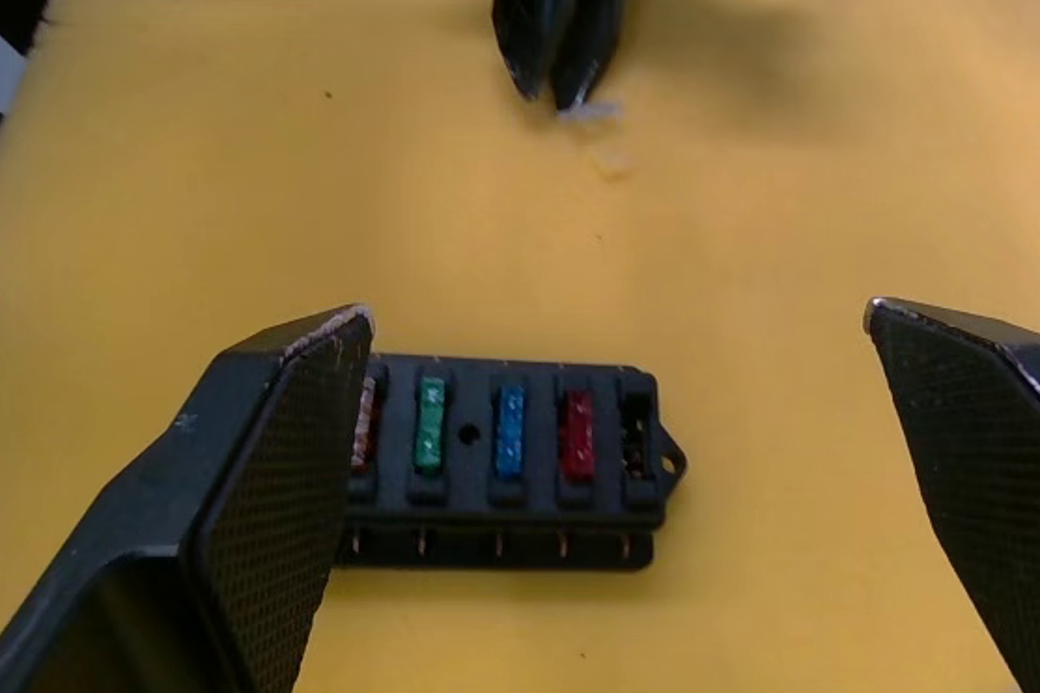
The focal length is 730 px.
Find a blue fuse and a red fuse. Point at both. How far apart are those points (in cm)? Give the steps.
Blue fuse: at (512, 400), depth ≈ 17.1 cm
Red fuse: at (579, 404), depth ≈ 17.3 cm
Offset across the image ≈ 1.6 cm
Depth offset = 17.3 - 17.1 = 0.2 cm
Straight-line distance = √(offset across the image² + depth offset²) = √(1.6² + 0.2²) = 1.6 cm
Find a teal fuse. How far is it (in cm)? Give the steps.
Pixel: (430, 428)
Edge pixels: (427, 473), (432, 378)
Apparent size = √((432 - 427)² + (473 - 378)²) = 95 px
True size ≈ 2.2 cm
Depth = focal length × true size / apparent size = 730 × 2.2 / 95 = 16.9 cm
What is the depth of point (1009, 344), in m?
0.075
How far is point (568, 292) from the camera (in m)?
0.216
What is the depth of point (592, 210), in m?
0.232
